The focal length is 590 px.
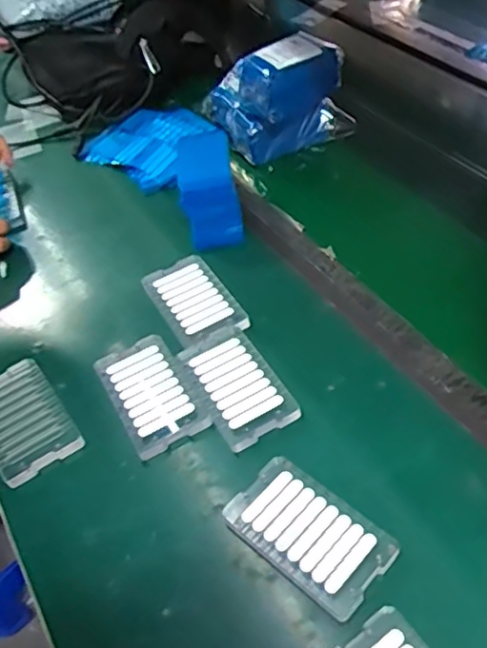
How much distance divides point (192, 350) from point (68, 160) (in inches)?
17.04

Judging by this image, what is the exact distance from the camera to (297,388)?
1.727ft

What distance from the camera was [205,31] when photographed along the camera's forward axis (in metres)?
1.072

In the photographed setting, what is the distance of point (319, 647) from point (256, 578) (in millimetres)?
66

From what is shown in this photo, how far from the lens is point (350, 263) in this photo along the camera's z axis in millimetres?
884

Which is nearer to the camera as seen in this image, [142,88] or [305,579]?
[305,579]

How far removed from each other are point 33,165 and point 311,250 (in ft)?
1.433

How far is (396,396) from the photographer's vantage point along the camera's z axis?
20.03 inches

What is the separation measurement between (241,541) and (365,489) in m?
0.104

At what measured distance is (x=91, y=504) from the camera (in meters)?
0.487

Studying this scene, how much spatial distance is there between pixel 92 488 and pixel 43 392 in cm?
12.3

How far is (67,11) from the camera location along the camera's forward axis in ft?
3.789

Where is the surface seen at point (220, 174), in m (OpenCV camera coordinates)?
(-0.022, -0.162, 0.672)

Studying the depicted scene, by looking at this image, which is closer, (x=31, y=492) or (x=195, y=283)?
(x=31, y=492)

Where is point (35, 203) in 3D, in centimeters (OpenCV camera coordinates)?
(-26.0, -15.1, 81.2)

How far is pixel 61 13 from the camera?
1154 millimetres

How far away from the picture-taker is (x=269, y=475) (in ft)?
1.508

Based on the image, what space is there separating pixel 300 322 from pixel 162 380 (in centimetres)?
14.3

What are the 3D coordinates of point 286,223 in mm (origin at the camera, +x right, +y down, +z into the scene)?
(53, -118, 709)

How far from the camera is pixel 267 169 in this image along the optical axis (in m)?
0.802

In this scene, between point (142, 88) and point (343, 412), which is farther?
point (142, 88)

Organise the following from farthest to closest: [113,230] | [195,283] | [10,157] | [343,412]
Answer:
[10,157]
[113,230]
[195,283]
[343,412]

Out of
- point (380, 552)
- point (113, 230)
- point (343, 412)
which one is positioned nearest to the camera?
point (380, 552)
